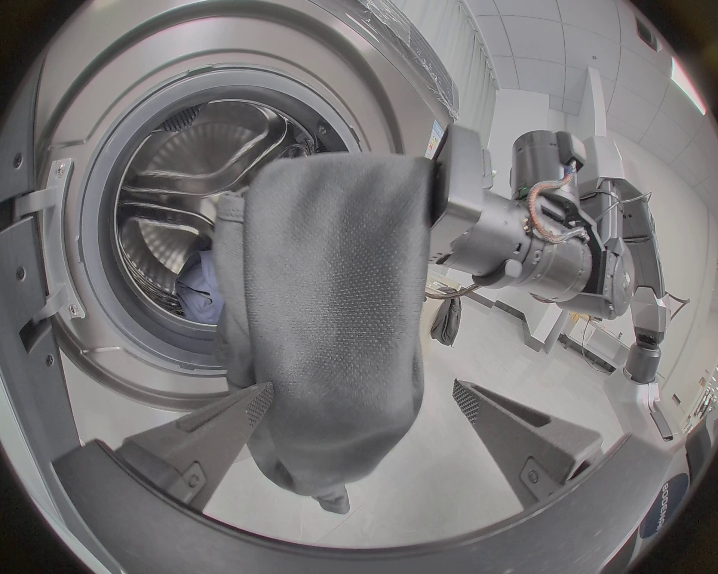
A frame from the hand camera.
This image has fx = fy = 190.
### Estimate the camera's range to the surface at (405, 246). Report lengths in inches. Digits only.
3.0

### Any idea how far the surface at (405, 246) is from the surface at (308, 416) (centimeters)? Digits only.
9.9

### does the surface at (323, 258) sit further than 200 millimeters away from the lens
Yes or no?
No.

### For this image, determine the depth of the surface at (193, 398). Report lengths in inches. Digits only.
6.9

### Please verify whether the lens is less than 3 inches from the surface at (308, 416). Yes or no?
No.

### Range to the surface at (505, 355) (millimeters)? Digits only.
1075

